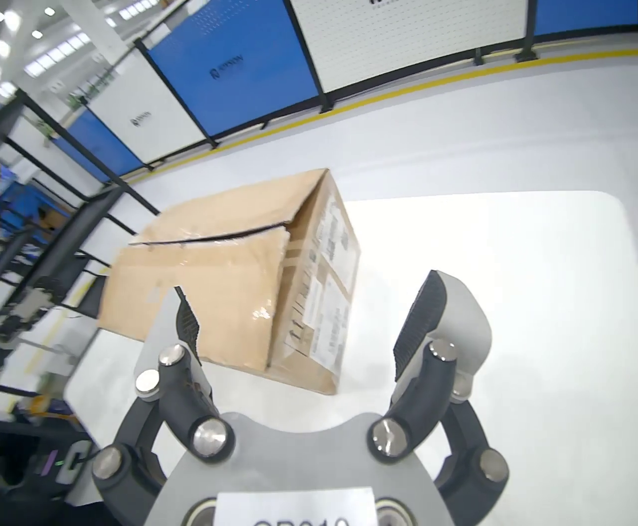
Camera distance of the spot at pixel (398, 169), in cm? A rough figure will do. The depth is 134 centimetres.
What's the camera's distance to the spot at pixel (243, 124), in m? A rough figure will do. Roughly 2.50 metres from the viewpoint.
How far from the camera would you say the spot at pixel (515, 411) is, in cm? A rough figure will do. Maybe 23 centimetres.
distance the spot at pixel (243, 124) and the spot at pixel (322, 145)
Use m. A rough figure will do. About 1.21 metres, straight-line.
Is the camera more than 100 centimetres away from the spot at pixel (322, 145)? yes
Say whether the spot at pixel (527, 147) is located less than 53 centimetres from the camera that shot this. no
